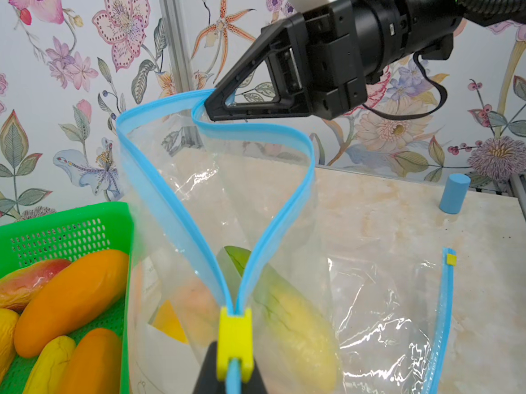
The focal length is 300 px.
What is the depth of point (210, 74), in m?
0.793
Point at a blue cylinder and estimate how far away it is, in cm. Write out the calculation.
Location: (457, 185)
Edge pixels: (447, 212), (461, 173)
Apparent size = √((461 − 447)² + (212 − 173)²) = 41 px
Real size ≈ 6.4 cm
Depth = focal length × real size / apparent size = 300 × 6.4 / 41 = 46.8 cm
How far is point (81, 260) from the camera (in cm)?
40.0
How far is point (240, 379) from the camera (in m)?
0.076
